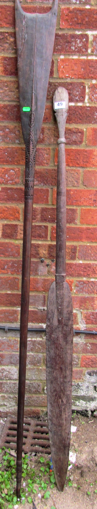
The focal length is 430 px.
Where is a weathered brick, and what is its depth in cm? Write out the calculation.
Location: (51, 251)
Opposite edges: (31, 250), (76, 252)
Span in pixels = sqrt((76 - 31)**2 + (252 - 250)**2) = 45 px
True span ~ 19.5 cm
Distance = focal length * true span / span in pixels = 430 * 19.5 / 45 = 186.3 cm
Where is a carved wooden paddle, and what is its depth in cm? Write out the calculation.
Location: (58, 322)
Opposite edges: (61, 90), (61, 490)
Span in pixels = 490 - 90 = 400 px
True span ~ 160.8 cm
Distance = focal length * true span / span in pixels = 430 * 160.8 / 400 = 172.9 cm
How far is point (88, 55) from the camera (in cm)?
170.7
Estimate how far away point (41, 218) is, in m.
1.832
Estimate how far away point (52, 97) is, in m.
1.732
